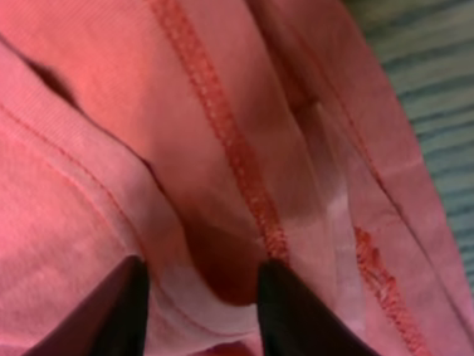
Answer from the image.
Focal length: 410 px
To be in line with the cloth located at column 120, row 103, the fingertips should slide 2.1 centimeters left.
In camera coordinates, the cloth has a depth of 10.5 centimeters.
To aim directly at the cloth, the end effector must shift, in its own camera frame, up.
